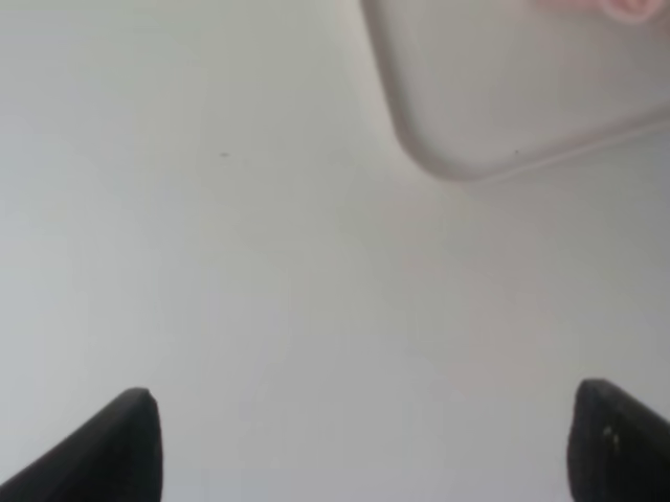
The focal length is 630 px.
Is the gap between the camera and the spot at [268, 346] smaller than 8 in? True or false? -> False.
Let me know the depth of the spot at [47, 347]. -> It's roughly 11.0 in from the lens.
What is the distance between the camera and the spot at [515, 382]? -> About 11.9 in.
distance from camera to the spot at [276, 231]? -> It's about 11.1 in away.
